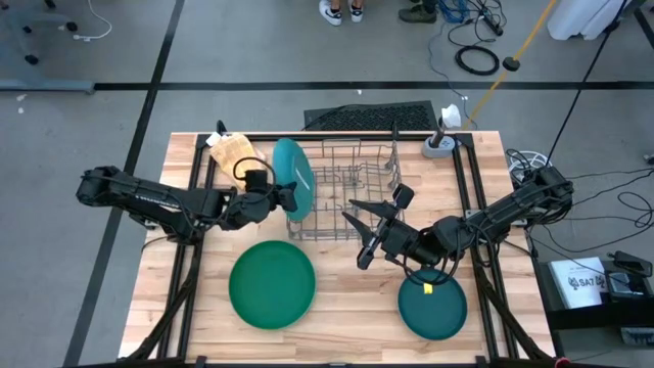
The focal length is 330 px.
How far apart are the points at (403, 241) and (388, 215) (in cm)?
7.3
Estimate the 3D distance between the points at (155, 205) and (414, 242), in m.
0.649
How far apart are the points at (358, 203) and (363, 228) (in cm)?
4.9
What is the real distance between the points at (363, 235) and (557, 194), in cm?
40.9
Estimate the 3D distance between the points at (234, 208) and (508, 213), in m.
0.560
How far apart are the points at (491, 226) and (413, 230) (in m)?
0.159
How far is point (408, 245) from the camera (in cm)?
62.3
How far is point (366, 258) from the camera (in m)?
0.628
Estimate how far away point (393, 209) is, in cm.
62.3
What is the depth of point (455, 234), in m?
0.563
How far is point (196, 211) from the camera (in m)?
0.706
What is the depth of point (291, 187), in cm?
85.4
